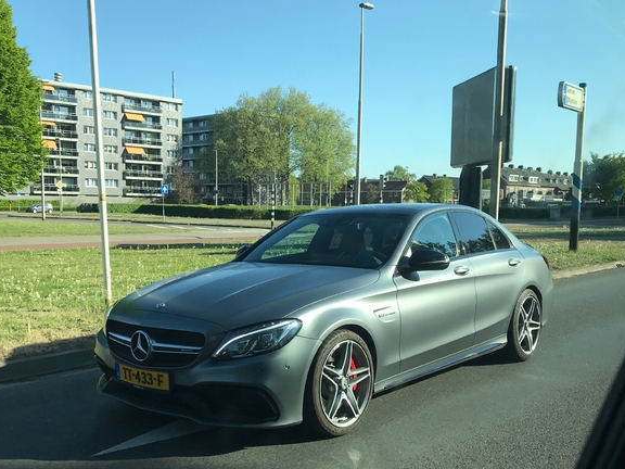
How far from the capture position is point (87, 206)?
6904cm

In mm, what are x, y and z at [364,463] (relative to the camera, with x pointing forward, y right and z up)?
(3429, 313, -1386)

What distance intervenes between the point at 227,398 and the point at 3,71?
100 feet

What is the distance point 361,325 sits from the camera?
12.8 feet

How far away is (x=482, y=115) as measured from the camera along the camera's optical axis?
1371cm

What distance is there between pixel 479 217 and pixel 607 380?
1892 millimetres

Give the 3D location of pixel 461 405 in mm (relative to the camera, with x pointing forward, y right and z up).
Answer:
(4457, 1178, -1349)

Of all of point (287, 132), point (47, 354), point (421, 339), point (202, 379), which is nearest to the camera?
point (202, 379)

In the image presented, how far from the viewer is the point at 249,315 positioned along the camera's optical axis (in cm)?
352

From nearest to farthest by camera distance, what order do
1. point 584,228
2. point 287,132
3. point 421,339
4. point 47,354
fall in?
point 421,339, point 47,354, point 584,228, point 287,132

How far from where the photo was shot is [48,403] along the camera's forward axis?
4555 millimetres

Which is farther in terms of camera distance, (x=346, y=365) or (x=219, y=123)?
(x=219, y=123)

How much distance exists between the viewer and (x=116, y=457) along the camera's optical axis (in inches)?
139

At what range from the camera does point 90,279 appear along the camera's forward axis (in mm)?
10485

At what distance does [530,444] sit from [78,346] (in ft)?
14.4

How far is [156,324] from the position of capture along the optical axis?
11.9 ft

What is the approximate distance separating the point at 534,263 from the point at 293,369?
3.61 metres

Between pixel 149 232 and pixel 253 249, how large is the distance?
23.4 m

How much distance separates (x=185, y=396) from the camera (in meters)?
3.44

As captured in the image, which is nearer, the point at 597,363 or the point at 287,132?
the point at 597,363

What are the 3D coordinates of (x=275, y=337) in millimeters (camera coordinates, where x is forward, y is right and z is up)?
(3456, -229, -627)

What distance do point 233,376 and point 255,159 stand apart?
207ft

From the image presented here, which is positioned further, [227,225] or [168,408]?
[227,225]
